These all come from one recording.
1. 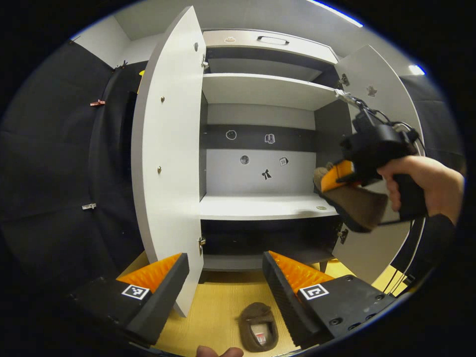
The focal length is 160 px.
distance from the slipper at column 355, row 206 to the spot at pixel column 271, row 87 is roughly 495mm
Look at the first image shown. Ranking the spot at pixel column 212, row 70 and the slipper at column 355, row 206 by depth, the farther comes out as the spot at pixel column 212, row 70.
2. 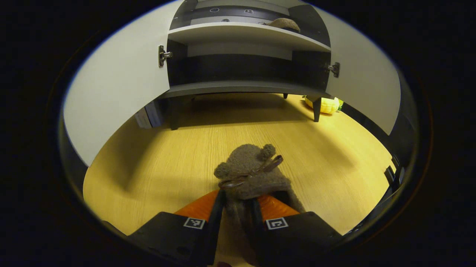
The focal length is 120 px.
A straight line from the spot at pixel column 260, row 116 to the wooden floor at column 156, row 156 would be 330mm long.
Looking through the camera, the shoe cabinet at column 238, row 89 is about 248mm away.
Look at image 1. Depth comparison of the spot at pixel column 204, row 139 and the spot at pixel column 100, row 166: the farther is the spot at pixel column 100, row 166.
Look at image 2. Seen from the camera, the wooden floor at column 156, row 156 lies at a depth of 227mm.
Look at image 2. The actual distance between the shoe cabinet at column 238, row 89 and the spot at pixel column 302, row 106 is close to 382mm.
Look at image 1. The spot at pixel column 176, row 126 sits 224mm from the camera.
